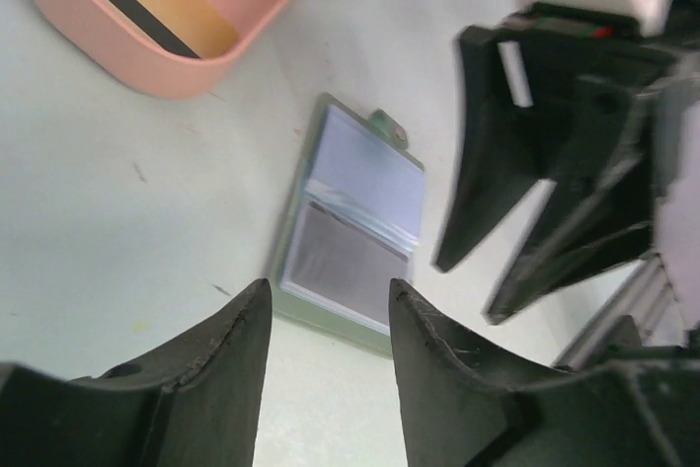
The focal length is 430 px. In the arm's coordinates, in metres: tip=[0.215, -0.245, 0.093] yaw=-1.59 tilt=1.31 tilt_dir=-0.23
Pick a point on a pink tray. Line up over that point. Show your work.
Pink tray: pixel (164, 74)
Spot straight below the gripper: (227, 321)
Error right in the picture ≈ -0.055 m
Error up in the picture ≈ 0.104 m
Picture right, in the arm's axes = (cos(yaw), sin(yaw)) = (cos(-1.59), sin(-1.59)) = (-0.019, -1.000)
Picture up, in the arm's axes = (-sin(yaw), cos(yaw)) = (1.000, -0.019)
Move = error right × picture right + error up × picture up = -0.055 × (-0.019, -1.000) + 0.104 × (1.000, -0.019) = (0.105, 0.053) m
New position = tip + move = (0.215, -0.245) + (0.105, 0.053) = (0.320, -0.192) m
Distance to move = √(0.105² + 0.053²) = 0.118 m
Lined up to begin with (within 0.02 m)? 0.118 ≥ 0.02, so no
